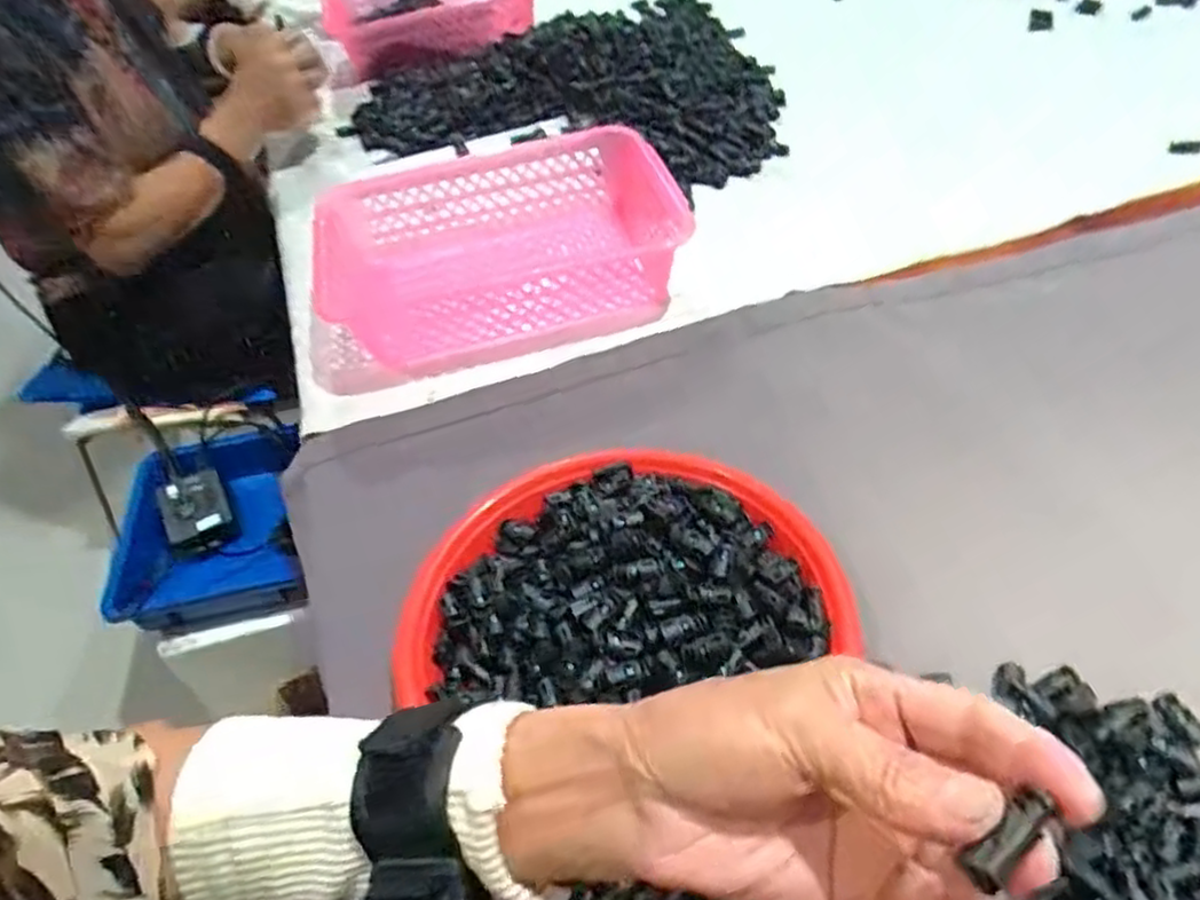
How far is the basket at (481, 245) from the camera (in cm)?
72.2
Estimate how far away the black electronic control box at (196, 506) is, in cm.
94.2
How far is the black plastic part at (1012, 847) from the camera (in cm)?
18.7
